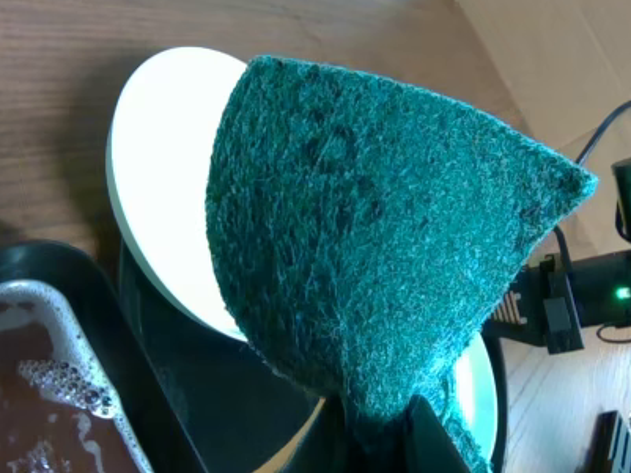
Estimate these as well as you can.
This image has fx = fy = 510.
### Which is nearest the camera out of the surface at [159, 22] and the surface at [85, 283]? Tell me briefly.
The surface at [85, 283], it seems.

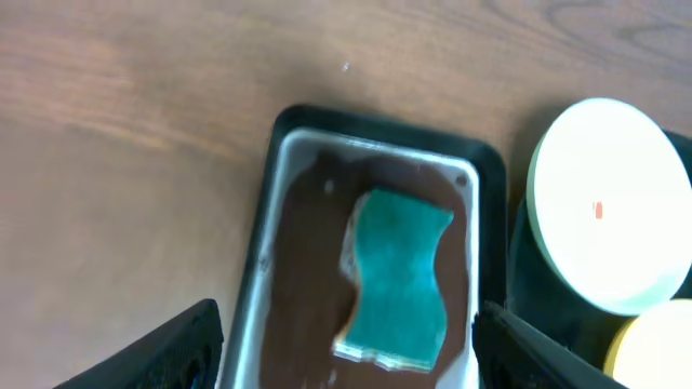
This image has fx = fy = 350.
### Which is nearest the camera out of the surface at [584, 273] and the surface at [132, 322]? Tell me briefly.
The surface at [132, 322], it seems.

